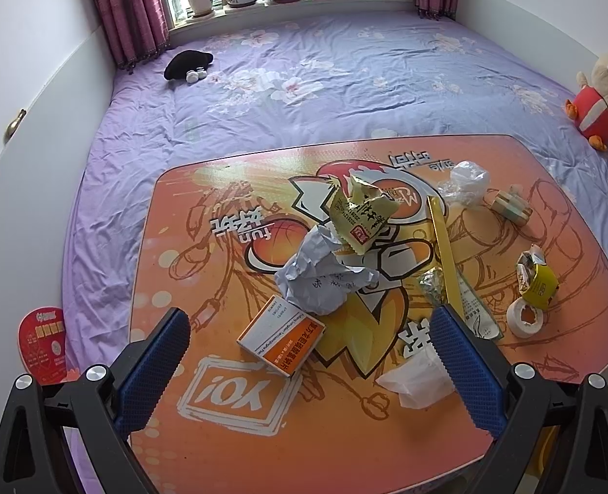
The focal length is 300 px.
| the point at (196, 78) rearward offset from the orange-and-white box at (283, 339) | 80.2 centimetres. |
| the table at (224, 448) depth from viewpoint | 18.2 centimetres. |
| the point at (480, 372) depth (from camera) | 7.2 centimetres. |
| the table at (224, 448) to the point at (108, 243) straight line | 60.0 centimetres. |
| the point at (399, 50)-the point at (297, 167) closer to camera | The point at (297, 167). |
